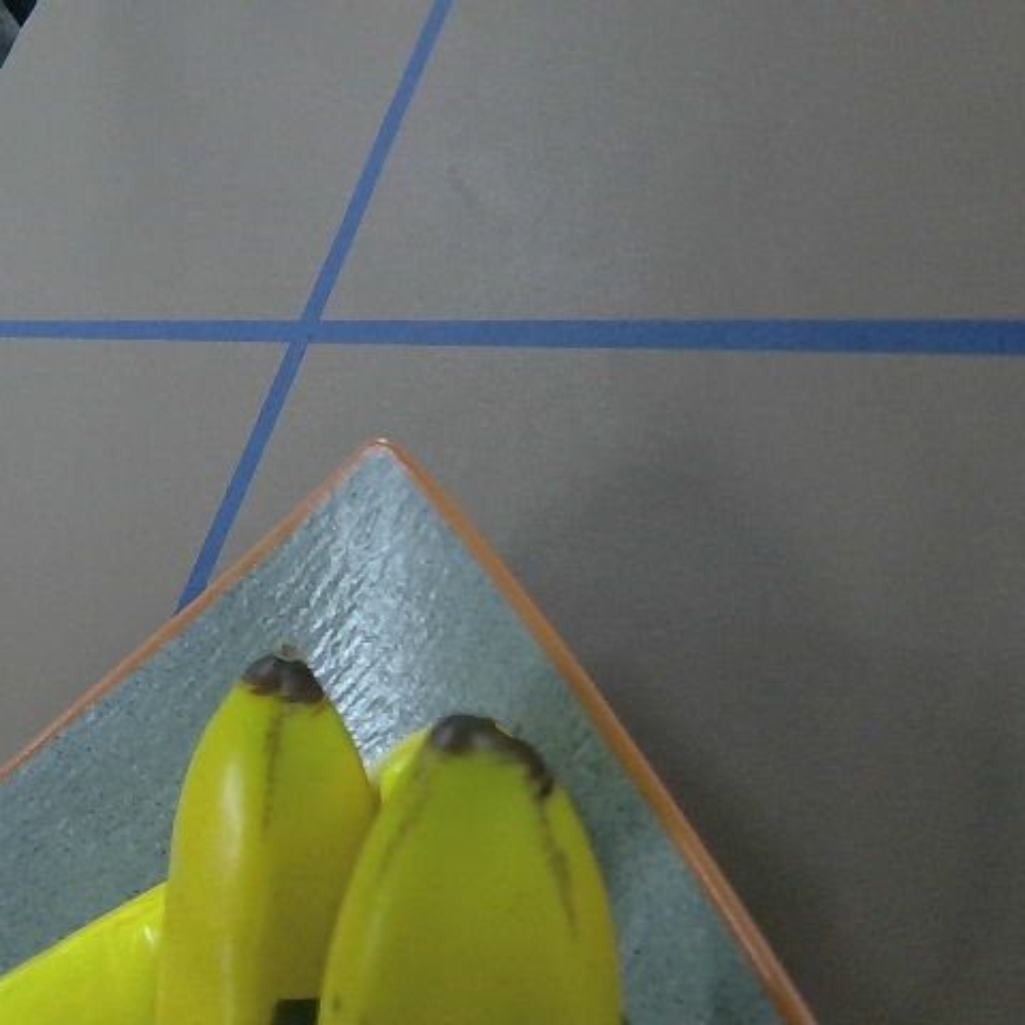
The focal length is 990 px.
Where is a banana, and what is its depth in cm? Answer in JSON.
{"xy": [472, 919], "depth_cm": 13.1}
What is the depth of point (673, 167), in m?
0.32
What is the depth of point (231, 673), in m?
0.27
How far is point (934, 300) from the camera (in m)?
0.26
